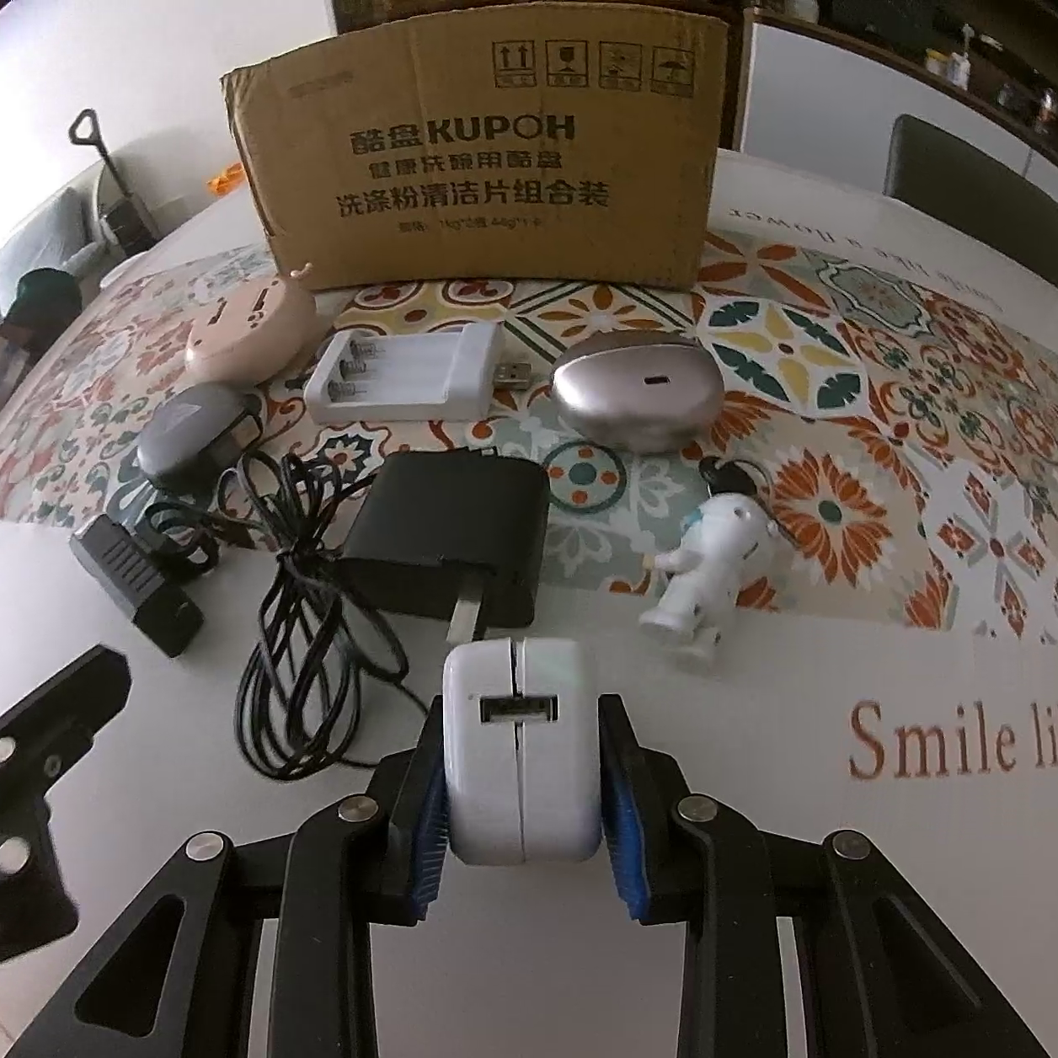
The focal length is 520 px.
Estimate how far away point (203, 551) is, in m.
0.16
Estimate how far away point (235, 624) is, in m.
0.15
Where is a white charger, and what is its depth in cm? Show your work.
Position in the image: (520, 701)
Edge pixels: (444, 753), (598, 749)
Apparent size = √((598 - 444)² + (753 - 749)²) = 154 px
Actual size ≈ 2.7 cm
Depth = focal length · actual size / apparent size = 520 · 2.7 / 154 = 9.1 cm
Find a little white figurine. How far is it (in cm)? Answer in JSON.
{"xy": [730, 537], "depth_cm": 13.1}
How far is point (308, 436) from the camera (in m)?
0.20
